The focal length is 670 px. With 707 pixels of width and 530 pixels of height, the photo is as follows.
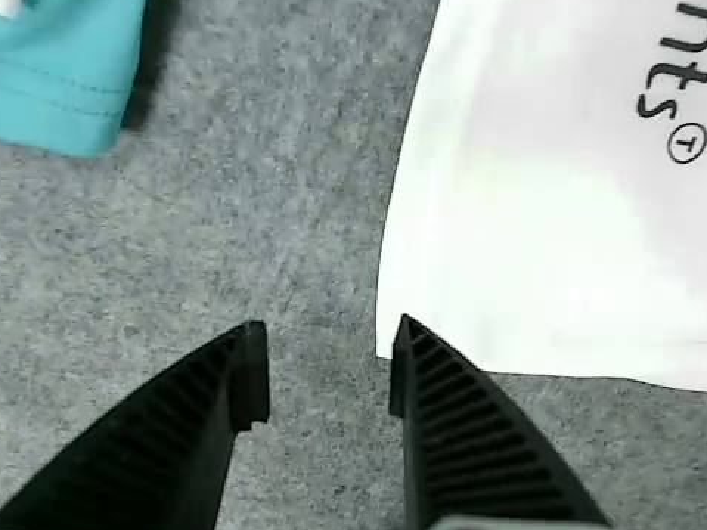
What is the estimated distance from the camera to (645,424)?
0.250 m

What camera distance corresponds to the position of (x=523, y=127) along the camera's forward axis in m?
0.196

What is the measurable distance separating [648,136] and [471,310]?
0.237 feet

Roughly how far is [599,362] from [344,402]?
0.086 metres

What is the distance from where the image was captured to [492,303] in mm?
221

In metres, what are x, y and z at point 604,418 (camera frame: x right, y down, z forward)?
(0.087, 0.053, 0.248)

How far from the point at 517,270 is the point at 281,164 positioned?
3.19 inches

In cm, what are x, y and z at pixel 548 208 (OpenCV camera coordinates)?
(5.8, -1.7, 20.7)

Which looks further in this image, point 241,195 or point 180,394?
point 241,195

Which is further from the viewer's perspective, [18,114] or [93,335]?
[93,335]

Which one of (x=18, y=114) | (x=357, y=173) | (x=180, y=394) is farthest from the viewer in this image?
(x=357, y=173)

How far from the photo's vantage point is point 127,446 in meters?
0.094

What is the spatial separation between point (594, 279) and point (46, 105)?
0.551 ft

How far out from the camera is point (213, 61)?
0.594ft

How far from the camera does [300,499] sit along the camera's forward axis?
25.7 centimetres

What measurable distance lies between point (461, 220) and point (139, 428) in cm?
13.2

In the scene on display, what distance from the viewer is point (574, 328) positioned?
22.7 centimetres

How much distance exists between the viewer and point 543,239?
21.2cm

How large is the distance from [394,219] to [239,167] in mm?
49

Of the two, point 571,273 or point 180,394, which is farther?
point 571,273

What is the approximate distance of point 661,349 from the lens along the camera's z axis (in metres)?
0.233

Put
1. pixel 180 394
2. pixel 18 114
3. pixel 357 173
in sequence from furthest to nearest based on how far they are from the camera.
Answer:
pixel 357 173
pixel 18 114
pixel 180 394

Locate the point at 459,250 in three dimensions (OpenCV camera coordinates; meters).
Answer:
(0.033, -0.005, 0.211)
